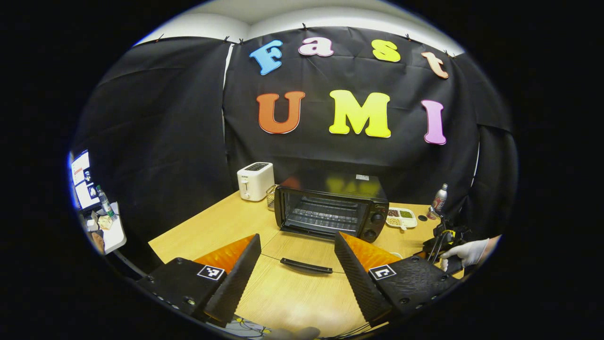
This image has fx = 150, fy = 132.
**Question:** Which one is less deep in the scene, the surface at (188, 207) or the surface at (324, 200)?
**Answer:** the surface at (324, 200)

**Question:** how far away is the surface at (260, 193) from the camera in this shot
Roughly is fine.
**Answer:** approx. 665 millimetres

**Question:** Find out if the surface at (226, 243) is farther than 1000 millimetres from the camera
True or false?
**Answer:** false

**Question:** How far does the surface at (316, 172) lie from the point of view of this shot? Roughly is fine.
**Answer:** approx. 564 millimetres

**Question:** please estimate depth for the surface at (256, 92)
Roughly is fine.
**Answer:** approx. 804 millimetres

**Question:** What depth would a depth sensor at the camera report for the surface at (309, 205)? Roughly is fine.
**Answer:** approx. 562 millimetres

